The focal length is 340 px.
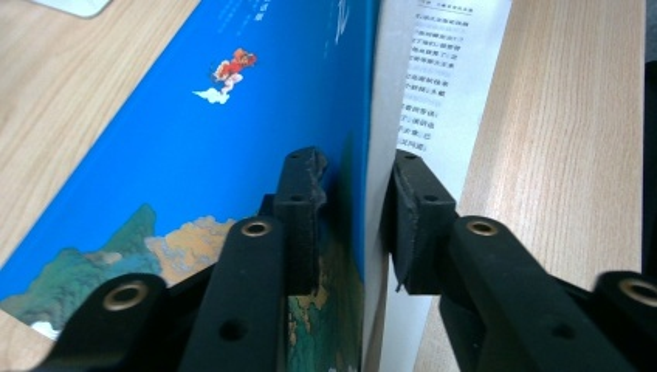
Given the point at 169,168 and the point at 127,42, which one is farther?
the point at 127,42

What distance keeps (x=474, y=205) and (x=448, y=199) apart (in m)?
0.09

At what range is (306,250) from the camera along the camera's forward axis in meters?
0.08

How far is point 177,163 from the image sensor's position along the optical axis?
0.18m

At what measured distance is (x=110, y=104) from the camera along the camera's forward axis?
205mm

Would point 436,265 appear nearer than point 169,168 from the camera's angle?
Yes

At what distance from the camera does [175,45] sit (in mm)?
219

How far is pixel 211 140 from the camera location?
0.613ft

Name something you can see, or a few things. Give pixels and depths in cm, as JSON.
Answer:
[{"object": "text page", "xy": [445, 70], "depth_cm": 19.8}, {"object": "book", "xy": [233, 117], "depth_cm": 19.0}]

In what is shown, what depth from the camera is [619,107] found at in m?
0.18

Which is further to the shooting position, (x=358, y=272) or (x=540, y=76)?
(x=540, y=76)

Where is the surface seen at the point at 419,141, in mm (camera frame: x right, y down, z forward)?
(49, -23, 179)

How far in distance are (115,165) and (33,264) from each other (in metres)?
0.06

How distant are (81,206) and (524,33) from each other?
275 millimetres

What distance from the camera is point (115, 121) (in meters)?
0.20

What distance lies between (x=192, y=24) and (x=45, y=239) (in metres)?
0.16

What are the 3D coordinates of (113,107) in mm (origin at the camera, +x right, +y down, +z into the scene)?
(-130, -47, 204)

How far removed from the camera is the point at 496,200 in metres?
0.16
